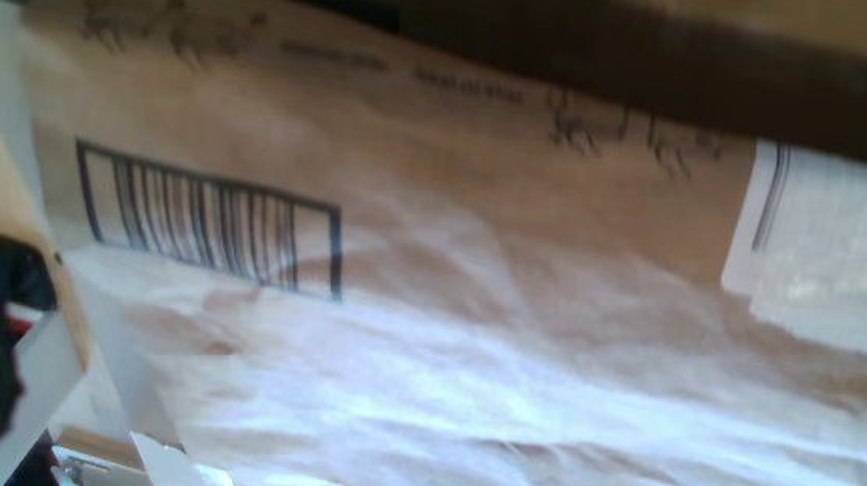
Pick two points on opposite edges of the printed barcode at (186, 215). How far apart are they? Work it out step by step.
True span ≈ 7.6 cm
Edge pixels: (81, 189), (341, 255)
Apparent span = √((341 − 81)² + (255 − 189)²) = 268 px
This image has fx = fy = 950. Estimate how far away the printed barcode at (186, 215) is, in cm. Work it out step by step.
Depth = focal length × true span / apparent span = 950 × 7.6 / 268 = 26.9 cm
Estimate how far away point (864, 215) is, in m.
0.217
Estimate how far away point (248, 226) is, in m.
0.255
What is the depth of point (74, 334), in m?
0.526
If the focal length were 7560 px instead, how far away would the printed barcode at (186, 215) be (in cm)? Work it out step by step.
Depth = focal length × true span / apparent span = 7560 × 7.6 / 268 = 214.4 cm
